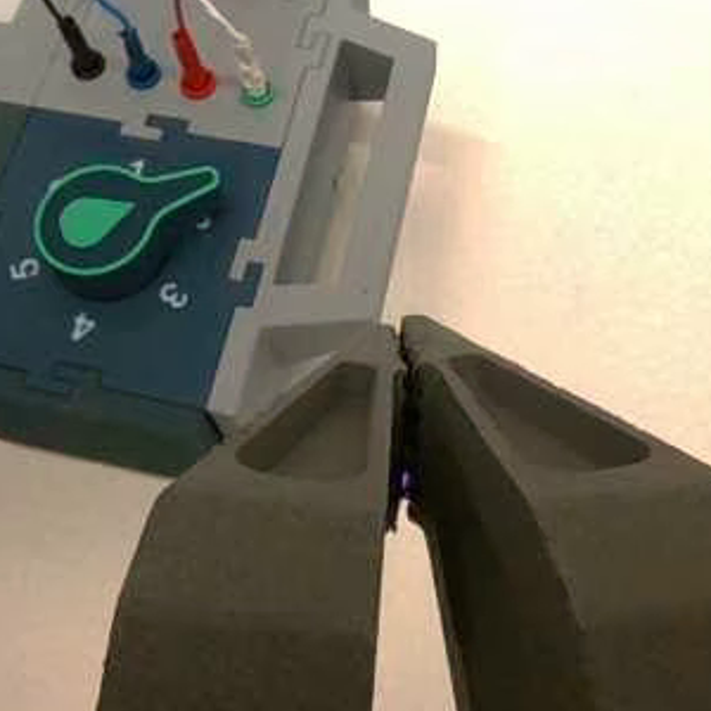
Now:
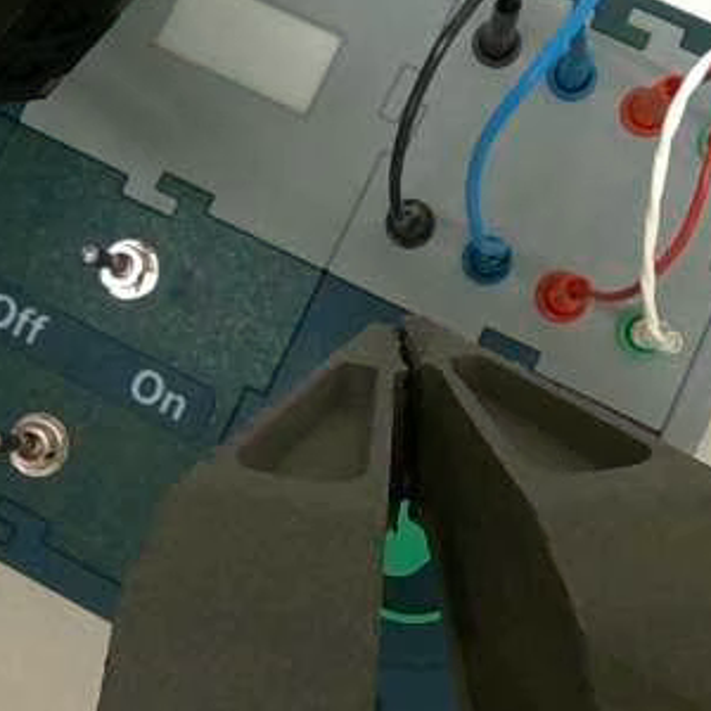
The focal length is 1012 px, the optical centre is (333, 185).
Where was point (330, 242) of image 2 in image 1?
[33, 89]
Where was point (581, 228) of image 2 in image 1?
[206, 44]
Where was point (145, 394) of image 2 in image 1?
out of view
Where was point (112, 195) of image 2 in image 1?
out of view
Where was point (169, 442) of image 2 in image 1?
out of view
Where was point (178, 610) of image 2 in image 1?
on the gripper
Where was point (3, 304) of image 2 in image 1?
out of view
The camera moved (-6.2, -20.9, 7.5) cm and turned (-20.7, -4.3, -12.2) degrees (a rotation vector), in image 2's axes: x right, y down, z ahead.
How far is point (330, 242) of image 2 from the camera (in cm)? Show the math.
Same point in image 1: (33, 89)
Lens distortion: small
Without the rotation = (33, 89) rotated by (20.7, 4.3, 12.2) degrees = (155, -365)
Disparity in y = -365 − 242 = -607 px
Pixels from centre = -365 − 185 = -550 px
Depth = (focal length × move down − pixels from centre × move ahead) / disparity = (1012 × (-20.9) − (-550) × 7.5) / (-607) = (-21150.8 − (-4125)) / (-607) = -17025.8 / (-607) = 28.0 cm
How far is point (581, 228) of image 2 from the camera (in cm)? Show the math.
Same point in image 1: (206, 44)
Lens distortion: small
Without the rotation = (206, 44) rotated by (20.7, 4.3, 12.2) degrees = (350, -382)
Disparity in y = -382 − 228 = -610 px
Pixels from centre = -382 − 185 = -567 px
Depth = (focal length × move down − pixels from centre × move ahead) / disparity = (1012 × (-20.9) − (-567) × 7.5) / (-610) = (-21150.8 − (-4252.5)) / (-610) = -16898.3 / (-610) = 27.7 cm
